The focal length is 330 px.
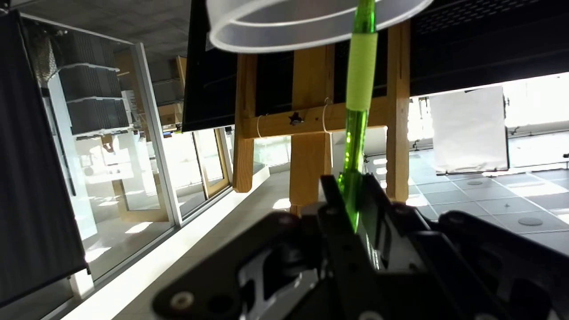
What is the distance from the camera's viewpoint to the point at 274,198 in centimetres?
649.7

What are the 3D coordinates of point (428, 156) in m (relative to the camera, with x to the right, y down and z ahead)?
(2.803, -0.093, 6.481)

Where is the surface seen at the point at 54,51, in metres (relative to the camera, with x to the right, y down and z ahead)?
(-2.293, -1.075, 3.213)

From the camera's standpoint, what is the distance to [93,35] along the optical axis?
11.996ft

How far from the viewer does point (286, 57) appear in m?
0.964

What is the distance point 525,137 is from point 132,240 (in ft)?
21.436

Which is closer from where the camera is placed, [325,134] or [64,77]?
[325,134]

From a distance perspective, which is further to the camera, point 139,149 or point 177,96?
point 177,96

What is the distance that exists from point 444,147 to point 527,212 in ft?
6.679

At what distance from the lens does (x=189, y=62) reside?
1.392 meters

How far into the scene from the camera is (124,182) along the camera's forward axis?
439.3 cm

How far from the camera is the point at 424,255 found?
0.307ft

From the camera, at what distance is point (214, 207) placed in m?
5.441

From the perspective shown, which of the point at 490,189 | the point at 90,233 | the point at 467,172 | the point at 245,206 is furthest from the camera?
the point at 245,206

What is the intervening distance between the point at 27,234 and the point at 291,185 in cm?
206.7

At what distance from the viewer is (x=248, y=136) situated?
1002mm

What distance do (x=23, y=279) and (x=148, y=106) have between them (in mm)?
2945

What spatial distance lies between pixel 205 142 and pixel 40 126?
4019 mm

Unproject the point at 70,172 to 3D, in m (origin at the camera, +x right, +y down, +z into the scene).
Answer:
(-2.262, 0.123, 3.403)

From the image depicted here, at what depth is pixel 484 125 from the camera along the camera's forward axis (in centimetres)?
311.5

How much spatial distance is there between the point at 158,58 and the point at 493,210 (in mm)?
5432

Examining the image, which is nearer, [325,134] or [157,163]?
[325,134]

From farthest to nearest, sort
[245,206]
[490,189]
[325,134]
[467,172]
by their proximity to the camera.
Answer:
[245,206], [490,189], [467,172], [325,134]
